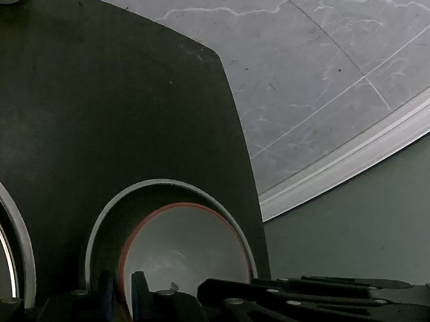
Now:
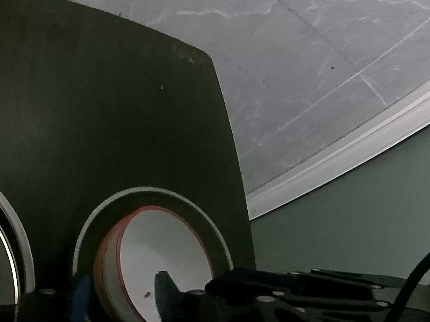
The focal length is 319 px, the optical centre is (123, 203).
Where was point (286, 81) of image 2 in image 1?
[292, 85]
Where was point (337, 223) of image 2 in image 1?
[340, 231]
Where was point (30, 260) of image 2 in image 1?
[30, 259]
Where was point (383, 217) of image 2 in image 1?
[387, 224]
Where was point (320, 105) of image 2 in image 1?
[325, 109]
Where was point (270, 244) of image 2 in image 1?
[271, 253]
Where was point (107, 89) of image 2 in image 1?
[115, 81]
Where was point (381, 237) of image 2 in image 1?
[385, 245]
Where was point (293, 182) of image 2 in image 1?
[295, 190]
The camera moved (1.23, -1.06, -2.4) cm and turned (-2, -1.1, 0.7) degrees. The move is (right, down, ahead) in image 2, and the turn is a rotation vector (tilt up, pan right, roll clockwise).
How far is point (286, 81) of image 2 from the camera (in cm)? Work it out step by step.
In image 1: (292, 85)
Lens distortion: too large to triangulate
Depth by eye: about 48.6 cm
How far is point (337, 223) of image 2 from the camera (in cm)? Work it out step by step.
In image 1: (340, 231)
Lens distortion: too large to triangulate
Depth by eye: about 67.3 cm
